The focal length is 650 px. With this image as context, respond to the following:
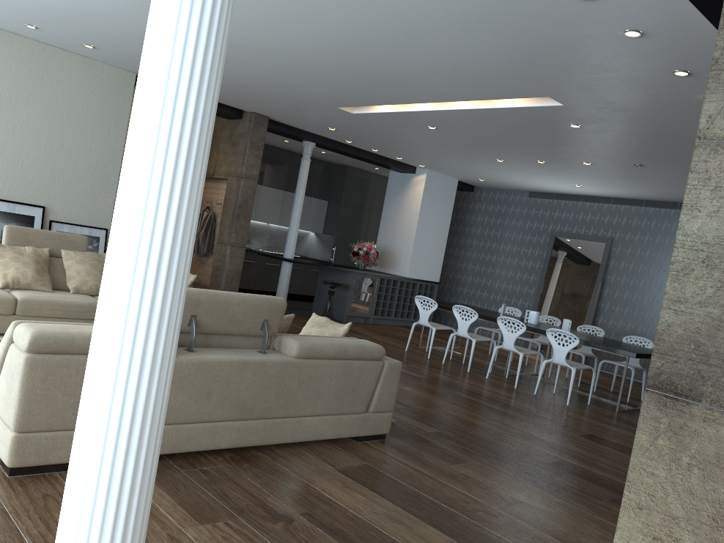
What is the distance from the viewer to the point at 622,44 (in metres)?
4.33

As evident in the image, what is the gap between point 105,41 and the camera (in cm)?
689

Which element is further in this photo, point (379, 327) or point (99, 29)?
point (379, 327)

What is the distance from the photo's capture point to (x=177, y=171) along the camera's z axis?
131 centimetres

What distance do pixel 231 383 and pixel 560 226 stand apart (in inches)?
373

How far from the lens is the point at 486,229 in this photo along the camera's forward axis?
13.2 metres

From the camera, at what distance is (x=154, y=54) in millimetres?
1293

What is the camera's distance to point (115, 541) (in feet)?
4.37

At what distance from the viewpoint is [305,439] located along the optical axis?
4202 mm

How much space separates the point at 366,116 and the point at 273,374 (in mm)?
5081

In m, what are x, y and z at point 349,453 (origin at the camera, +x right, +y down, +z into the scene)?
(-0.08, 1.20, 4.29)

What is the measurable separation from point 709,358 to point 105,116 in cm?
754

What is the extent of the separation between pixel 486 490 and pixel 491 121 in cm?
448

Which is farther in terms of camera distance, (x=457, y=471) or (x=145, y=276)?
(x=457, y=471)

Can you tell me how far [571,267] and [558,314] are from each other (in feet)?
2.86

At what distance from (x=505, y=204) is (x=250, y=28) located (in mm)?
8394

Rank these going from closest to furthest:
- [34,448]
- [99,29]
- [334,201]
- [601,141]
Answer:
[34,448]
[99,29]
[601,141]
[334,201]

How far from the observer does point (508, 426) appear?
5.85 m

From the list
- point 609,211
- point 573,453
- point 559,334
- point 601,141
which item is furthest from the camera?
point 609,211

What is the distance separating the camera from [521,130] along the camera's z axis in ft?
24.5

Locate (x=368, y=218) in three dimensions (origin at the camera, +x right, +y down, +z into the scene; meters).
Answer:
(0.15, -1.17, 14.39)

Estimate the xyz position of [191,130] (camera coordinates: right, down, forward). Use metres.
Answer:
(-0.34, -0.28, 1.31)

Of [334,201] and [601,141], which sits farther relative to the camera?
[334,201]
